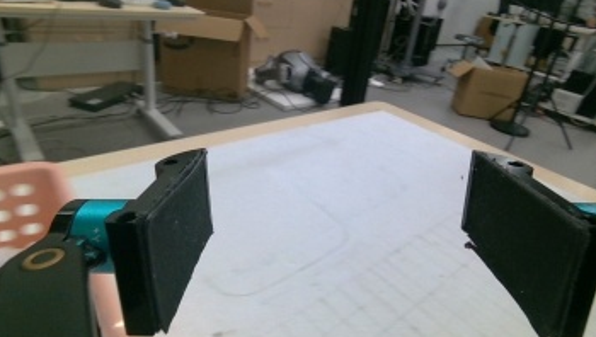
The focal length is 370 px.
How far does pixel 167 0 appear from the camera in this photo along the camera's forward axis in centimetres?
156.3

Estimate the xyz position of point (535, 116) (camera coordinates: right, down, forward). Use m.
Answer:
(1.935, -0.424, 2.956)

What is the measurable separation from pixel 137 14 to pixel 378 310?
146.6 cm

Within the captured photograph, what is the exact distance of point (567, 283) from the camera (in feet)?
0.211

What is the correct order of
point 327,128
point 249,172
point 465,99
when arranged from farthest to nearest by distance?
point 465,99 > point 327,128 > point 249,172

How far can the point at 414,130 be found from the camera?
636 mm

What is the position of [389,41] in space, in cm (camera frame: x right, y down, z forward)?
(96.6, -134.5, 385.2)

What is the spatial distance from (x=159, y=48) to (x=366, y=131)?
6.870 ft

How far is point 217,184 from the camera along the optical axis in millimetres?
407

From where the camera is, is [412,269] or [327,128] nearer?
[412,269]

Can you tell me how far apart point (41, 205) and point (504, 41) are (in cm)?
417.0

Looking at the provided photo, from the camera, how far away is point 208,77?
2360 mm

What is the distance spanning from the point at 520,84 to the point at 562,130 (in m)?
0.474

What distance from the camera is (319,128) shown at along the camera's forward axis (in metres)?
0.582

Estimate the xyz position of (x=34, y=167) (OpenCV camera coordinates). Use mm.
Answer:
(-172, -1, 242)

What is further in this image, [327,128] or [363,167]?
[327,128]

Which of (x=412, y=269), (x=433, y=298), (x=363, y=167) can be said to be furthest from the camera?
(x=363, y=167)

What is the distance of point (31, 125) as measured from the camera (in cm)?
180.6

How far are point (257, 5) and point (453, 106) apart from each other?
170.8 centimetres

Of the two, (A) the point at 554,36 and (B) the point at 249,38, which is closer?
(B) the point at 249,38

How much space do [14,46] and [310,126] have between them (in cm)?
171.5

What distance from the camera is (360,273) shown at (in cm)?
31.6

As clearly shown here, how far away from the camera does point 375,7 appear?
4.547 feet
